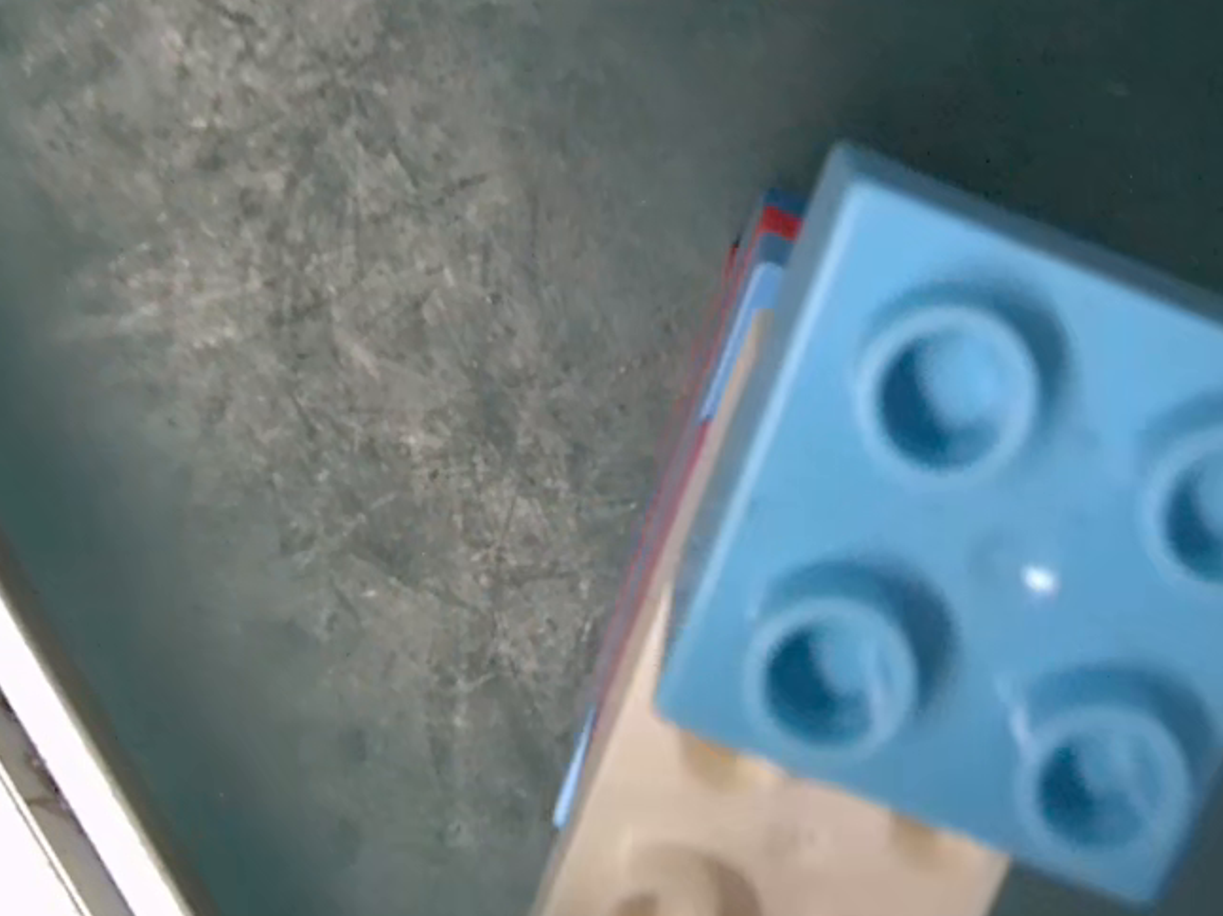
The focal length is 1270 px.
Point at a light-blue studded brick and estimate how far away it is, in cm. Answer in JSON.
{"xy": [1045, 468], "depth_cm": 7.5}
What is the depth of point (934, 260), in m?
0.073
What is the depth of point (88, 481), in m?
0.244
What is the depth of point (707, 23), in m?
0.222
